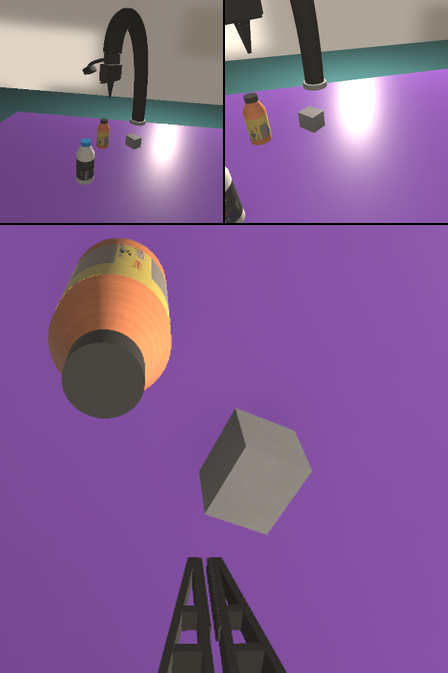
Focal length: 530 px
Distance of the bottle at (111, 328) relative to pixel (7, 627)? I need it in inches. Approximately 13.0 inches.
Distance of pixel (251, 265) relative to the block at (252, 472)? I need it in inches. Approximately 4.5 inches.
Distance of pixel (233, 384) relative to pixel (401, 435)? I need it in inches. Approximately 4.6 inches.
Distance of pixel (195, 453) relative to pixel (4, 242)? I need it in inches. Approximately 6.7 inches.
